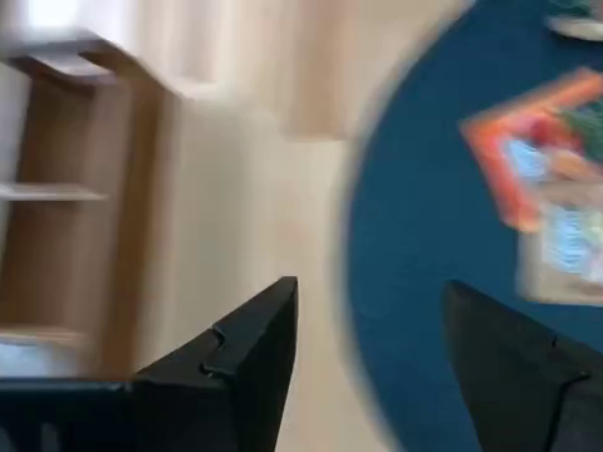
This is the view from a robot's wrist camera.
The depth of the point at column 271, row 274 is 24.3 cm.
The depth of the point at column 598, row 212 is 19.6 cm.
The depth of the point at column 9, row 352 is 21.4 cm.
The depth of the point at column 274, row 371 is 8.2 cm.
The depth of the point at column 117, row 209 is 23.6 cm.
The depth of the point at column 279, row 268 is 24.3 cm.
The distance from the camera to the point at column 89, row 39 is 23.6 cm.
